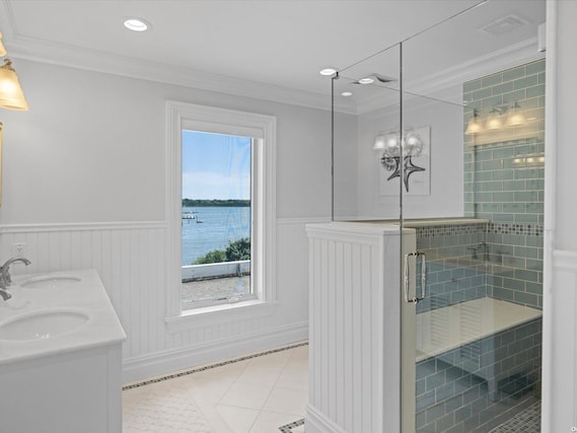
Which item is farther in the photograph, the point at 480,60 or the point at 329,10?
the point at 329,10

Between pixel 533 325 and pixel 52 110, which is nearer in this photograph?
pixel 533 325

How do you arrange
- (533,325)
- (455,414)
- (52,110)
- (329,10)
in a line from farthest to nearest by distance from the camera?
(52,110)
(329,10)
(455,414)
(533,325)

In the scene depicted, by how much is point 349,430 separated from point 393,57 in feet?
6.33

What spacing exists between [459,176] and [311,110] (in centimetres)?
245

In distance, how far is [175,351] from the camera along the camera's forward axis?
3096 mm

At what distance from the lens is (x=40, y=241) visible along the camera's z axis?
8.46 ft

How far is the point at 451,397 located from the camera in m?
1.76

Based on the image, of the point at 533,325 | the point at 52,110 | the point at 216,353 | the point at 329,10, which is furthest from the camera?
the point at 216,353

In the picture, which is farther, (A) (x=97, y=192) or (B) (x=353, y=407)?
(A) (x=97, y=192)

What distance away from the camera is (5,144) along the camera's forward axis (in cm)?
247

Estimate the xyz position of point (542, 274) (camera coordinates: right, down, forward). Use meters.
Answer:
(0.88, 0.20, 1.27)

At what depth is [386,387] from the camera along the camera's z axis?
1.73m

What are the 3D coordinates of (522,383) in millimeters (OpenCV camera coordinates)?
(926, 662, 1444)

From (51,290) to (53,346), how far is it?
3.32 feet

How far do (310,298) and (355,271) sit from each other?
18.9 inches

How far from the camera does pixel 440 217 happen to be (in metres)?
1.71

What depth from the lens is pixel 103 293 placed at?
191 centimetres

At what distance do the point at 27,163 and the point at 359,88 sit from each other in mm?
2317

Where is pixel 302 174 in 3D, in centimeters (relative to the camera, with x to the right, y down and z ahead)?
(15, -43, 378)

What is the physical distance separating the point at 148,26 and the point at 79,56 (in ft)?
2.43

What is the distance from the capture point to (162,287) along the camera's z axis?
3.06 m

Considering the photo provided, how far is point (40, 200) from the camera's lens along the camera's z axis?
2.58 m
